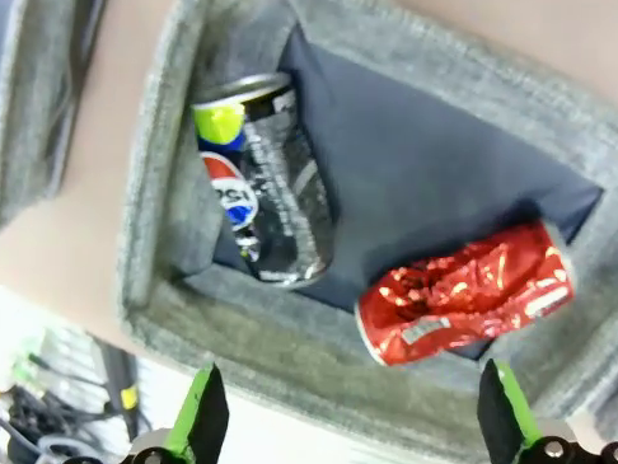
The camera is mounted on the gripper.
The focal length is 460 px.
<question>Does the spot at 460,427 appear closer to the camera than the spot at 244,435 in this picture? (yes/no)</question>
<answer>Yes.</answer>
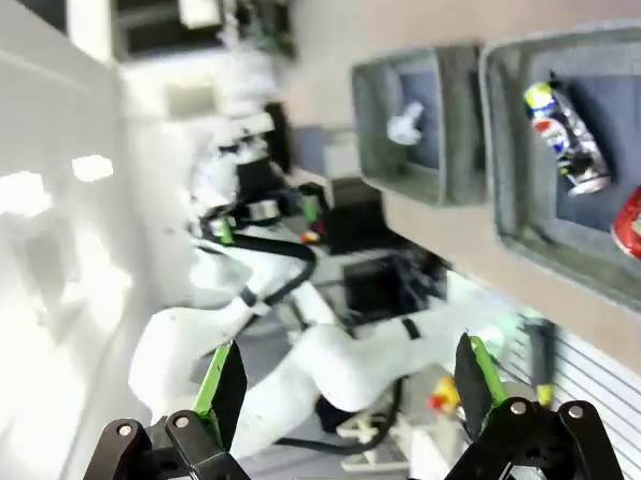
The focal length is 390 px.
<question>Does the spot at 228,10 appear closer to the camera than the spot at 517,329 in this picture? (yes/no)</question>
<answer>No.</answer>
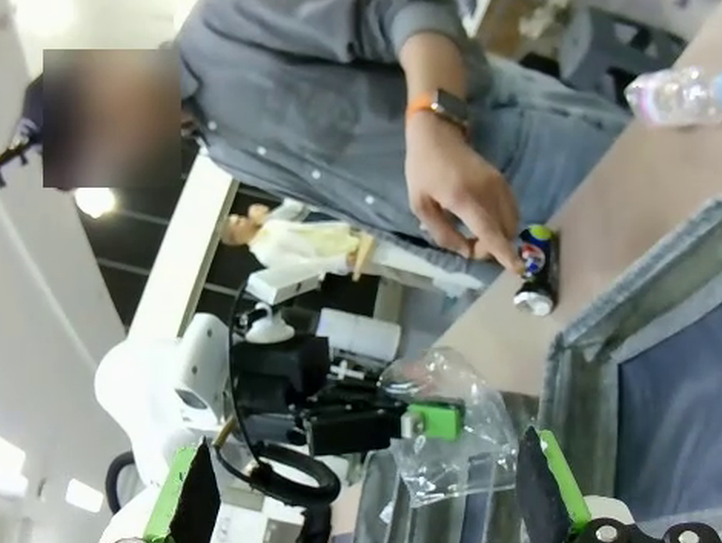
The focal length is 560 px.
<question>Does the spot at 682,393 appear closer to the camera than the spot at 60,396 in this picture? (yes/no)</question>
<answer>Yes.</answer>
